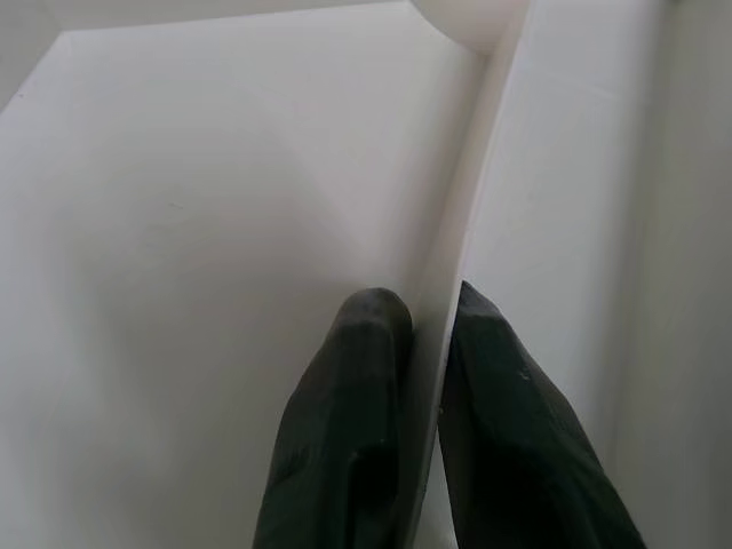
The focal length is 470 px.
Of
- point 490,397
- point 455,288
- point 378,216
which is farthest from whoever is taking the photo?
point 378,216

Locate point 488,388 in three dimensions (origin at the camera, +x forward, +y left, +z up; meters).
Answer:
(0.064, -0.016, -0.016)

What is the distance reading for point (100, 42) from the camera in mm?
169

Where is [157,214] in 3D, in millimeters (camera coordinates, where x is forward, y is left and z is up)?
(131, 60, 16)

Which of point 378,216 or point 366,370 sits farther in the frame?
point 378,216

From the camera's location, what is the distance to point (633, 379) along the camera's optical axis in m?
0.101

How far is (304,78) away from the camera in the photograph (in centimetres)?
15.0

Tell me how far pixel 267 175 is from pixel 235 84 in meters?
0.041

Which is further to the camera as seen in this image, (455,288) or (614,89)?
(614,89)

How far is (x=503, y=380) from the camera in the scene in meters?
0.064

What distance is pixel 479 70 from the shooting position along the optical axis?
0.146 metres

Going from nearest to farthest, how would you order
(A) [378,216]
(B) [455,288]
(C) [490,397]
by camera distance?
1. (C) [490,397]
2. (B) [455,288]
3. (A) [378,216]

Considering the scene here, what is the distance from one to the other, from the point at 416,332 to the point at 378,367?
0.027 meters

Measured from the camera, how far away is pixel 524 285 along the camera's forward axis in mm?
112

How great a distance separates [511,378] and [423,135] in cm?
8.9

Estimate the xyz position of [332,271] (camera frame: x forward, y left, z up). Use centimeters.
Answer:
(11.9, 1.0, 0.0)

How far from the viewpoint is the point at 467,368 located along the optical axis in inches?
2.63

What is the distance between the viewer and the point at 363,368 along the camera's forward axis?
2.54 inches

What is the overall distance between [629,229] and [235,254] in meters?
0.102

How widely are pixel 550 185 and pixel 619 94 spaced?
0.044 metres

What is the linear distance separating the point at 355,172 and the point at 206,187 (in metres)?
0.043

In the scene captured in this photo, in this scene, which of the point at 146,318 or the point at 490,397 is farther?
the point at 146,318

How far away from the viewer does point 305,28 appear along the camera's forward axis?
15.8 cm
